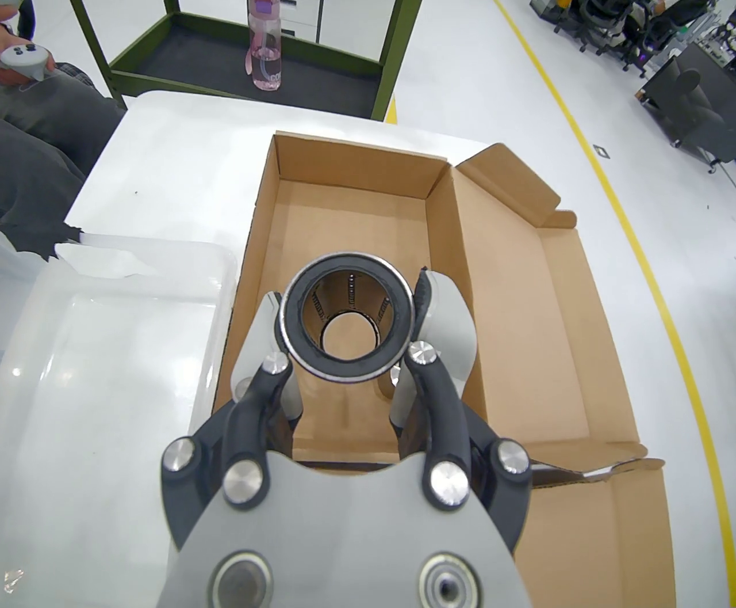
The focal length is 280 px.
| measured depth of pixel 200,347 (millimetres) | 273 |
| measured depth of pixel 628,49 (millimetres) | 2563 |
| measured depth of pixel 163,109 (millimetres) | 388 |
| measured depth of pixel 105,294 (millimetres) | 273 |
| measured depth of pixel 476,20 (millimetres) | 2199 |
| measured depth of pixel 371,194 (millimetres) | 378 |
